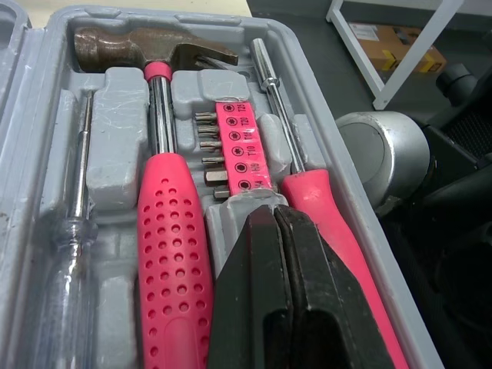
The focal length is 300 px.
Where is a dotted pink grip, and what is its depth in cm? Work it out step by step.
Location: (174, 276)
Opposite edges: (139, 263), (208, 259)
Size in pixels = sqrt((208 - 139)**2 + (263 - 259)**2) = 69 px
True size ~ 2.1 cm
Distance from the camera = focal length * true size / size in pixels = 300 * 2.1 / 69 = 9.1 cm
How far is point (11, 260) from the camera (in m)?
0.08
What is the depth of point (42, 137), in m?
0.10
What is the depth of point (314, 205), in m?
0.11
